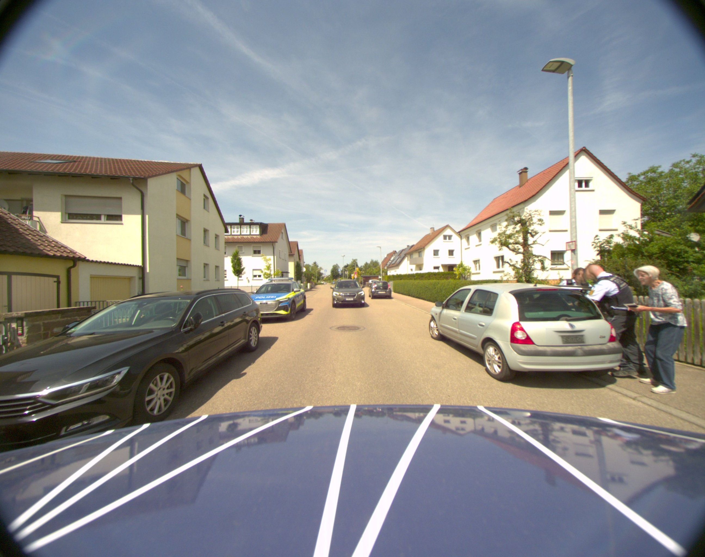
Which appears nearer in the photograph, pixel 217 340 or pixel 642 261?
pixel 217 340

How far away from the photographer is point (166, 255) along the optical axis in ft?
45.7

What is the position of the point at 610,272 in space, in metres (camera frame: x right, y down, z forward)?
(9.97, -0.33, 9.62)

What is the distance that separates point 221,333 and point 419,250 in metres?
41.5

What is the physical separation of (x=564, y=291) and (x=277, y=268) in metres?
29.7

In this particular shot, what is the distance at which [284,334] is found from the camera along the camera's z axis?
796 cm

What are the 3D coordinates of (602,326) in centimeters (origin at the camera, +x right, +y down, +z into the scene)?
(351, 64, 350)

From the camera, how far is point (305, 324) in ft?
31.5

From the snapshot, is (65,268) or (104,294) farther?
(104,294)

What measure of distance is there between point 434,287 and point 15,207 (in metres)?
22.1

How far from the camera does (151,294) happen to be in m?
12.5

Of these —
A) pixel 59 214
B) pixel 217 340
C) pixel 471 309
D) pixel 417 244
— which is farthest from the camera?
pixel 417 244

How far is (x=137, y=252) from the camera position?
1215cm

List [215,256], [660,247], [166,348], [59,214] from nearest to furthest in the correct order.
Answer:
[166,348] → [660,247] → [59,214] → [215,256]

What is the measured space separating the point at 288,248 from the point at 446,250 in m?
25.7

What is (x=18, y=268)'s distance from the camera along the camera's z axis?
7.29m

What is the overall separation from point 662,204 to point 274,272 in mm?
46505

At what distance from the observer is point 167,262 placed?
14.0 metres

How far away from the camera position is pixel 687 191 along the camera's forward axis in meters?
24.5

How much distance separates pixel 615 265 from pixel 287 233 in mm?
34155

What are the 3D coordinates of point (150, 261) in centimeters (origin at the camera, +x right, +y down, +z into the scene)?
(-1027, -99, 1249)

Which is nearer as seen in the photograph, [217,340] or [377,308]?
[217,340]

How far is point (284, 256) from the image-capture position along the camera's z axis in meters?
35.6
